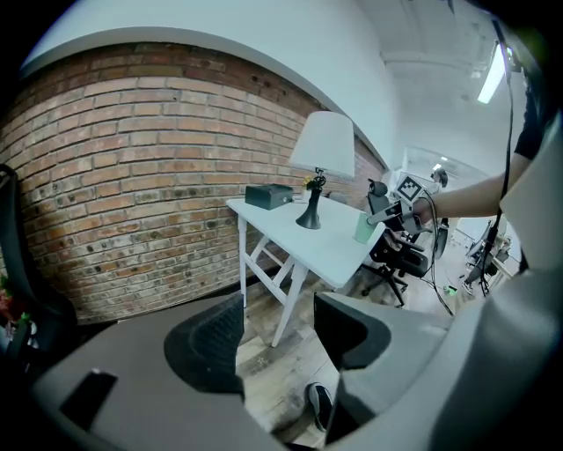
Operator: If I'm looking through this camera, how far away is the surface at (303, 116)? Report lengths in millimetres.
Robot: 722 mm.
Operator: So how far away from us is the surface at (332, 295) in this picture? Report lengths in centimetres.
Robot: 8.5 cm.
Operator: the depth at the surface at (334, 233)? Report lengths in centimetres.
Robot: 46.1 cm.
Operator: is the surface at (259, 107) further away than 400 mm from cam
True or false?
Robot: True.
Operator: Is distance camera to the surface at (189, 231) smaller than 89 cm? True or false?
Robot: True.
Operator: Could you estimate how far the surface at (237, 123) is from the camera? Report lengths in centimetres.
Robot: 52.5 cm.
